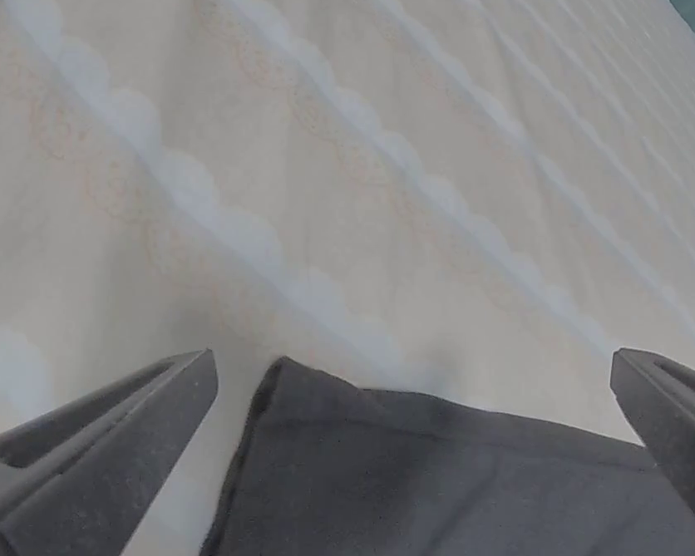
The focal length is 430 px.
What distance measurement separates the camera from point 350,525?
13.6cm

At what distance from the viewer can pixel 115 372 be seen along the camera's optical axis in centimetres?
12.1

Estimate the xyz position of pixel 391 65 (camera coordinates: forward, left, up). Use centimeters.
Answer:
(19.7, -2.0, 10.5)

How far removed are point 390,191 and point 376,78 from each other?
0.060m

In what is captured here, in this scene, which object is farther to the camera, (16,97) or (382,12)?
(382,12)

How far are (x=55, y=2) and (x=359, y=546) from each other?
21.4 centimetres

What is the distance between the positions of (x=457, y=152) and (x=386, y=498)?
0.508ft

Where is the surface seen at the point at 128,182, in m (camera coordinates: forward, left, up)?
(0.131, 0.071, 0.027)

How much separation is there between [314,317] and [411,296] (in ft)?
0.137

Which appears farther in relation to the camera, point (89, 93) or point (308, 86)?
point (308, 86)

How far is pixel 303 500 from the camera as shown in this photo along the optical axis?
0.132 metres

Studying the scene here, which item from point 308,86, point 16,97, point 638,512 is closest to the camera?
point 16,97

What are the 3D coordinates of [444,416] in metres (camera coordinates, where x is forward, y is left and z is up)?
(0.159, -0.034, -0.052)

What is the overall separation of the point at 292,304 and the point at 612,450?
0.582 ft

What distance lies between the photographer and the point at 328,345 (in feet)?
0.504

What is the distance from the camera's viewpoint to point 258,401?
0.137 metres

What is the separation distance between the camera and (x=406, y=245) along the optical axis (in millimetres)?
178

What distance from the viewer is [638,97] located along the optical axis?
35.7 centimetres

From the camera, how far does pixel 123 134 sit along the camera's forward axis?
5.22 inches

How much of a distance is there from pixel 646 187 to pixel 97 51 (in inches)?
15.09

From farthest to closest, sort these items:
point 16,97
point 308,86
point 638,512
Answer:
point 638,512
point 308,86
point 16,97

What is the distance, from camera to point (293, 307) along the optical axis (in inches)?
5.95

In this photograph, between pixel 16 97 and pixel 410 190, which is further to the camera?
pixel 410 190
